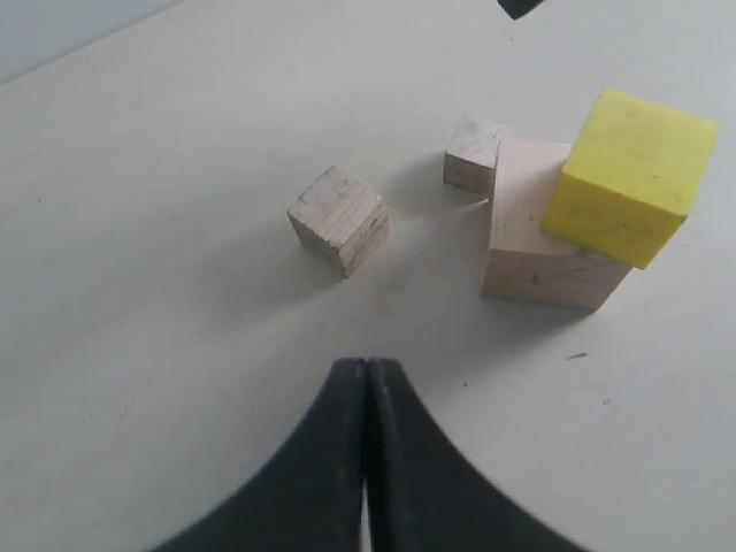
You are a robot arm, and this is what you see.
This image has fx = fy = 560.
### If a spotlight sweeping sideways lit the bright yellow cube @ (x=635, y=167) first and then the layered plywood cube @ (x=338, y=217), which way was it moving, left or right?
left

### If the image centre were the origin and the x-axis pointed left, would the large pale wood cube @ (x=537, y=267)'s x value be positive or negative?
negative

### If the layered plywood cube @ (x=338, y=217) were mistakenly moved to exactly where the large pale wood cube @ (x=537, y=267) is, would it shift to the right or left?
right

